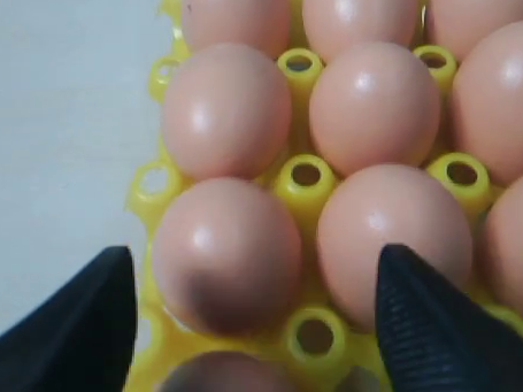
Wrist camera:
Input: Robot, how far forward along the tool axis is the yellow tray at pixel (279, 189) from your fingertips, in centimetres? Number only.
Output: 6.0
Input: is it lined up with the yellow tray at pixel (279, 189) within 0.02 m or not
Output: Yes.
